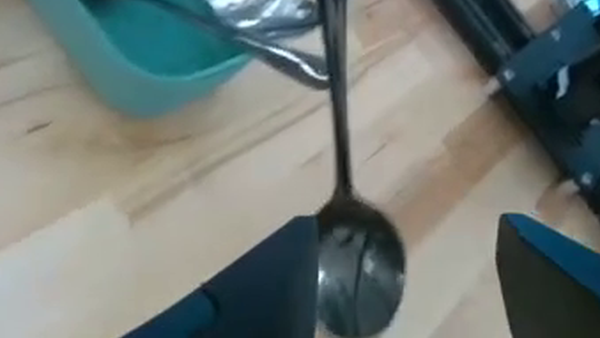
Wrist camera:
After turning the printed photo 360 degrees, which side of the metal spoon at <252, 9> is the black spoon at <347, 215> on, right or left?
1) right
2) left

1

To slide the metal spoon at <252, 9> away from the black spoon at <347, 215>, which way do I push it, left or right, from the camera's view?
1) left
2) right

1

